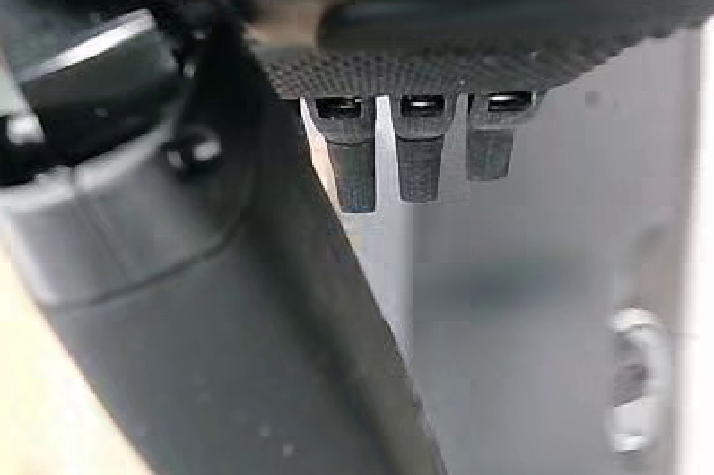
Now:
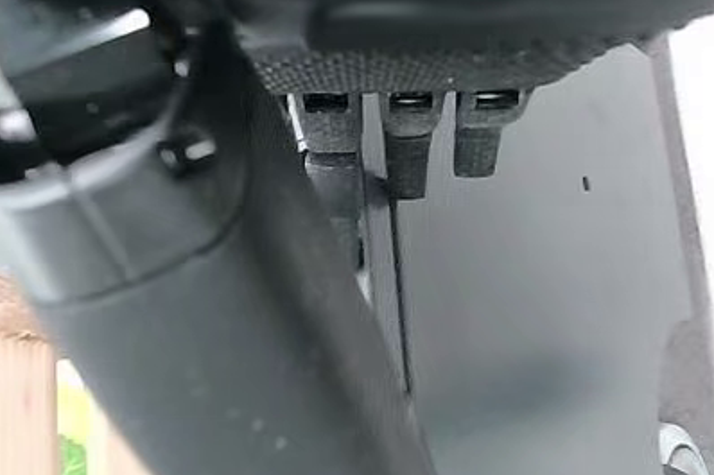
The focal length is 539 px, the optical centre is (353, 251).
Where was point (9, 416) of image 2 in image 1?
hidden
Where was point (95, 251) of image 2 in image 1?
on the gripper
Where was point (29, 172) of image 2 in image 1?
on the gripper
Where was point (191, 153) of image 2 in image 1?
on the gripper
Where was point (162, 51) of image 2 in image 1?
on the gripper
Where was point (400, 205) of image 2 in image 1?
hidden
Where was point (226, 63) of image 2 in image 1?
on the gripper
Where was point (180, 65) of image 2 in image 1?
on the gripper
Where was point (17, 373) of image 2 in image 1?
hidden
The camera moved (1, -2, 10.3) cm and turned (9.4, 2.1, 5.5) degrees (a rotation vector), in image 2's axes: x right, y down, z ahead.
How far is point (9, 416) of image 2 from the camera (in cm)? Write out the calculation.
Same point in image 1: hidden, so can't triangulate
Depth by eye ≈ 18.8 cm
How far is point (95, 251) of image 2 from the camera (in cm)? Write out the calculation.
Same point in image 1: it moves with the camera, so can't triangulate
Depth by eye ≈ 5.2 cm
